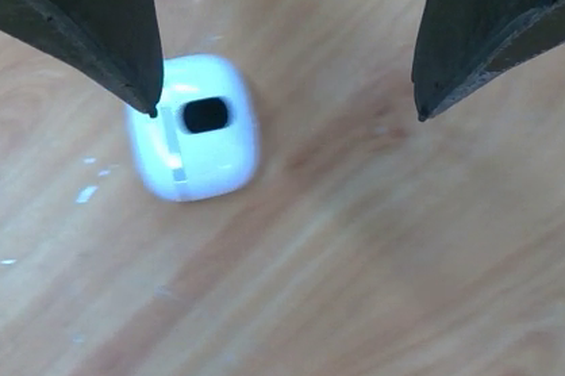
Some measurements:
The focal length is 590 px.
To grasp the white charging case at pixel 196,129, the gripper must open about 45 millimetres.
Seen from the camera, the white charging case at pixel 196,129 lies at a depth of 208 millimetres.
